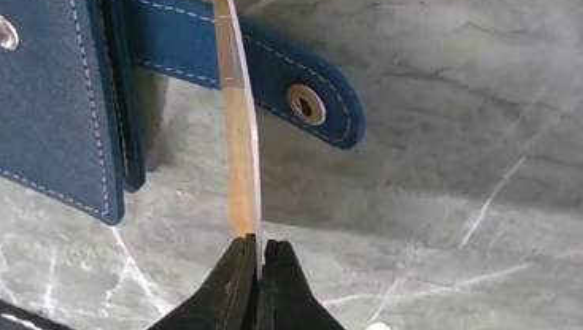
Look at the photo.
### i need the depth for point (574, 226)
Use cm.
14.2

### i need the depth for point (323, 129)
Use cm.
15.1

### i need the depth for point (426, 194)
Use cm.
15.4

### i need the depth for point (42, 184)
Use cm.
18.5

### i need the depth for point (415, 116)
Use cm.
14.1

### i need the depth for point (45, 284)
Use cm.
27.3

